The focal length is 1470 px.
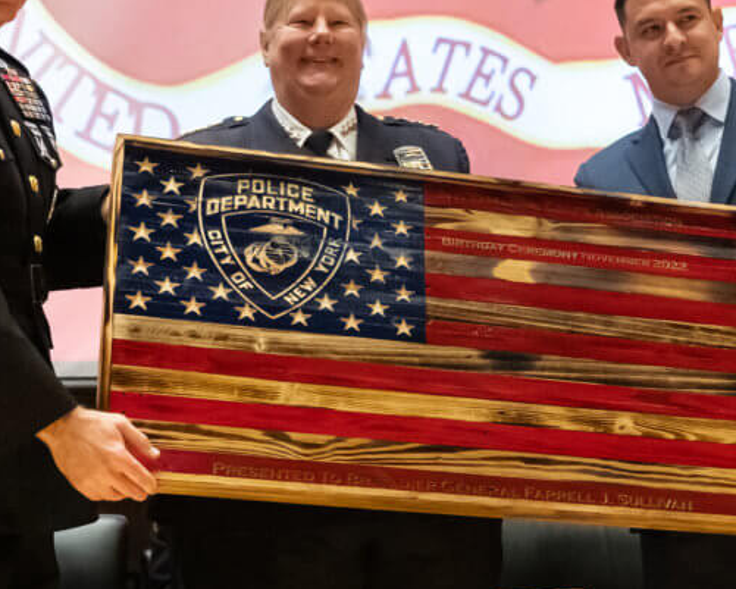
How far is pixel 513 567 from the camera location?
3.25 m

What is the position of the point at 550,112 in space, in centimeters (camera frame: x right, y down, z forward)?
(56, -56, 462)

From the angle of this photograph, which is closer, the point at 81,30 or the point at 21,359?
the point at 21,359

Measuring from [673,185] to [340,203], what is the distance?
2.21ft

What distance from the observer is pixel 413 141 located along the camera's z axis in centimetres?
248

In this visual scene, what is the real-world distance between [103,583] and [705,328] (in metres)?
1.40

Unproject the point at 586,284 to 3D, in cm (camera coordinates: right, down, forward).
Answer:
(32, -1, 219)

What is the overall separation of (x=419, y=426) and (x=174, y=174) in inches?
19.0

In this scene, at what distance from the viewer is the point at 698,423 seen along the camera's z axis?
214 centimetres

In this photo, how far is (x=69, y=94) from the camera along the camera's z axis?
441cm

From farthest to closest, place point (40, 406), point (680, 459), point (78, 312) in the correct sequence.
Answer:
point (78, 312) > point (680, 459) > point (40, 406)

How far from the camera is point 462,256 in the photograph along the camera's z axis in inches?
84.5

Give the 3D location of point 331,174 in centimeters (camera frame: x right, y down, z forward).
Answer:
(-5, -17, 212)

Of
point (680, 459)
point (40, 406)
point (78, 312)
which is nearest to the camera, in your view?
point (40, 406)

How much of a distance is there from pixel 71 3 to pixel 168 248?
2685mm

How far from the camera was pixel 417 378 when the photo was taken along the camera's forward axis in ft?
6.71

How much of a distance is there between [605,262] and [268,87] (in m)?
2.43

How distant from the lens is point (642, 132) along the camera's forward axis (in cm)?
257

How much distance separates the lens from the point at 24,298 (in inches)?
78.3

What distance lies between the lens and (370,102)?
14.6 ft

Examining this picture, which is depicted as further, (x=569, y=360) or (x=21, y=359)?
(x=569, y=360)

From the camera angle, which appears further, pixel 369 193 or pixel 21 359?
pixel 369 193

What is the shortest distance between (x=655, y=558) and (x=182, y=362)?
0.87m
